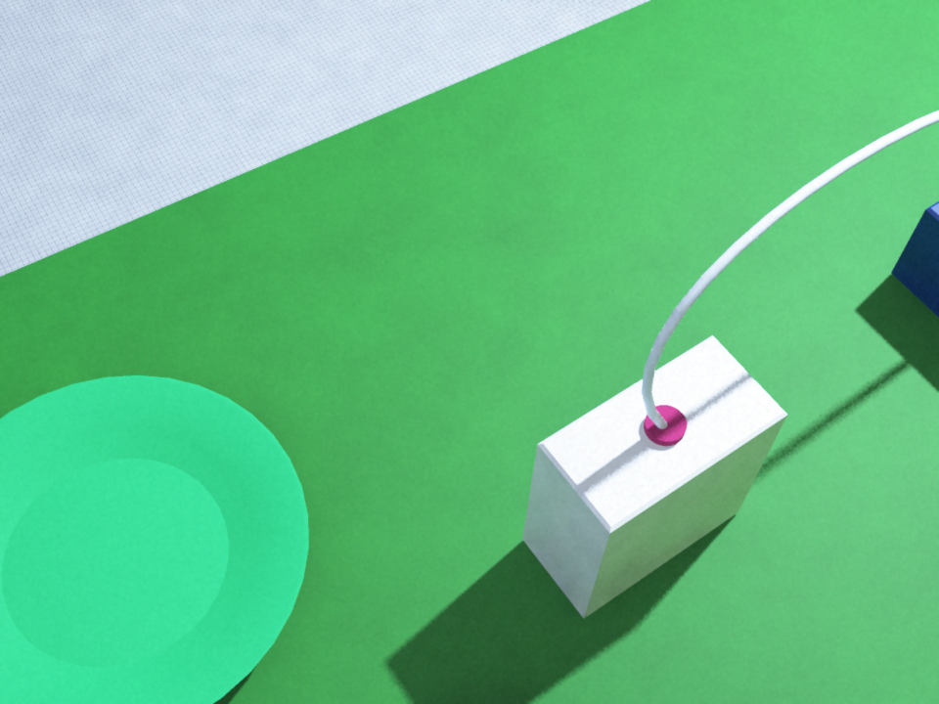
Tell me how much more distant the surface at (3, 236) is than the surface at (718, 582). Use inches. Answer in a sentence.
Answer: Seen from the camera, the surface at (3, 236) lies further off than the surface at (718, 582) by about 44.9 inches.
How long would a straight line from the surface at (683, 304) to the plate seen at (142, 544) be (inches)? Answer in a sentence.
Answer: The 3D distance between the surface at (683, 304) and the plate seen at (142, 544) comes to 14.3 inches.
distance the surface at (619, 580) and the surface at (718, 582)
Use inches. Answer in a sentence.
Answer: As the crow flies, the surface at (619, 580) to the surface at (718, 582) is 2.8 inches.
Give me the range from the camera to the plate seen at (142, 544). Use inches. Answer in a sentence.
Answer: The camera is separated from the plate seen at (142, 544) by 28.4 inches.
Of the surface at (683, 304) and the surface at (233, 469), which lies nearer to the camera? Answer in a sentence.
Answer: From the camera's viewpoint, the closer of the surface at (683, 304) and the surface at (233, 469) is the surface at (683, 304).
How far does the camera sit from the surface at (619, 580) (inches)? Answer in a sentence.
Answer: The camera is separated from the surface at (619, 580) by 27.1 inches.
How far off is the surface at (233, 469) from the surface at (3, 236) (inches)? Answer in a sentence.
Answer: The 3D distance between the surface at (3, 236) and the surface at (233, 469) comes to 50.5 inches.
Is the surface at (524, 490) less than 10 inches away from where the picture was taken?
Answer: No
